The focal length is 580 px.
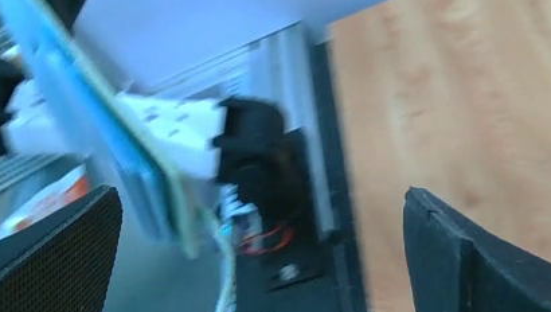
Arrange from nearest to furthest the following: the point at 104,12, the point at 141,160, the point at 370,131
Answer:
1. the point at 141,160
2. the point at 370,131
3. the point at 104,12

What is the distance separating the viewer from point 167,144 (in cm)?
54.0

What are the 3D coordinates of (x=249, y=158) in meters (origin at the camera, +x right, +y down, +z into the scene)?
(-0.024, 0.001, 0.540)

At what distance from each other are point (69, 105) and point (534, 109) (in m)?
0.50

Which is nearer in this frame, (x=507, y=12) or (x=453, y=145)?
(x=453, y=145)

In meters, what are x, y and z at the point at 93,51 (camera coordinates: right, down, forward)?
(-0.271, -0.156, 0.856)

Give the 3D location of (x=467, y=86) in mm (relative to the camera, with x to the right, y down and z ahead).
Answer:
(213, -78, 636)

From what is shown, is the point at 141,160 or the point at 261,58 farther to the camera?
the point at 261,58

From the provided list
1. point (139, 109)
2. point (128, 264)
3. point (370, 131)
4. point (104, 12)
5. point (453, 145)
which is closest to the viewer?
point (139, 109)

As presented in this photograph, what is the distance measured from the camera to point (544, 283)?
8.5cm

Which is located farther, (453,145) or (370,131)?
(370,131)

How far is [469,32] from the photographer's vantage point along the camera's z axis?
26.69 inches

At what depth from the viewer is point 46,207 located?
853mm

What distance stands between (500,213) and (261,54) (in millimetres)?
433

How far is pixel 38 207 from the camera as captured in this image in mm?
863

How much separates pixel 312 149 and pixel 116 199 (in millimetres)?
550

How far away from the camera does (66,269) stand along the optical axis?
114mm

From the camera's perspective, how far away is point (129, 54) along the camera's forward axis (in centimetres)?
86.9

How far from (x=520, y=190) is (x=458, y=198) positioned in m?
0.06

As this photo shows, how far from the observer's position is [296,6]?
81.8cm

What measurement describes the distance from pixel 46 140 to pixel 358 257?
31.8 centimetres

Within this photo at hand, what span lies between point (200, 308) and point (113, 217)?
0.51m

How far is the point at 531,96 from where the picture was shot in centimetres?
58.8
